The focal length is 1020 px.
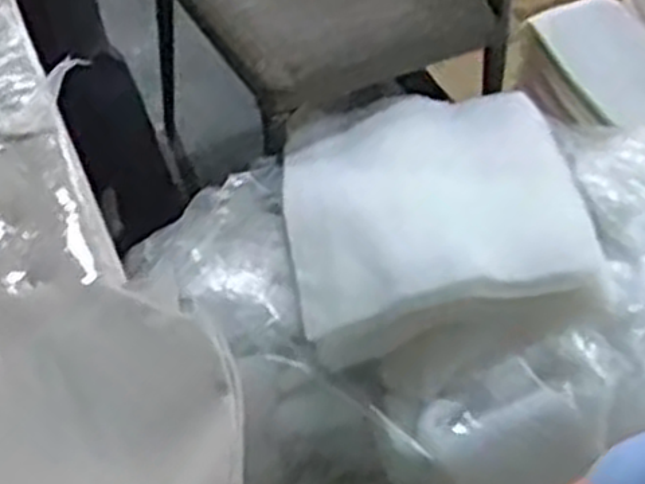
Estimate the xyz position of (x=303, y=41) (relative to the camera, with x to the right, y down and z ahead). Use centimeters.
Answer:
(-3.5, -36.6, 186.4)

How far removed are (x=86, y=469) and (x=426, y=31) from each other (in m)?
1.166

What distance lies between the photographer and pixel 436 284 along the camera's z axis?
128.7cm

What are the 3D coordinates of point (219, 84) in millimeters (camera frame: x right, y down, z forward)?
(-195, -299, 1936)

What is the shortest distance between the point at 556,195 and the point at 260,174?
0.461 meters

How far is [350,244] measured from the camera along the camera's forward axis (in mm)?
1334

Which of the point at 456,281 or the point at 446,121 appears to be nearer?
the point at 456,281

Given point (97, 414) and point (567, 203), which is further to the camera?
point (567, 203)

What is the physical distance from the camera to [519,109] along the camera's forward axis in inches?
62.79

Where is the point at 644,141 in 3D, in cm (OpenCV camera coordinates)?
(46.4, -14.4, 147.1)

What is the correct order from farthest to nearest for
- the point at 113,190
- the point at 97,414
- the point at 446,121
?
the point at 113,190 > the point at 446,121 > the point at 97,414

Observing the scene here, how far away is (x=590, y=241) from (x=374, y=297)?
30.2cm

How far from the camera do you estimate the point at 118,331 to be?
0.813m

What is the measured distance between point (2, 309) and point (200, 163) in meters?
1.253

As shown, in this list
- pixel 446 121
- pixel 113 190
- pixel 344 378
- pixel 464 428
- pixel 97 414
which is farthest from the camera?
pixel 113 190

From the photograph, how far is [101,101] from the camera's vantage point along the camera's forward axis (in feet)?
5.616

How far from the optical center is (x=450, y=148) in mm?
1480

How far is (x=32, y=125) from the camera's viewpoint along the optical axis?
40.08 inches

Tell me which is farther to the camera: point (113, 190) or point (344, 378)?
point (113, 190)

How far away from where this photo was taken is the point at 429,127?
5.102ft

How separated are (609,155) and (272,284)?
516 millimetres

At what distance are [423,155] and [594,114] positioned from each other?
517 millimetres

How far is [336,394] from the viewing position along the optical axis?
1.335m
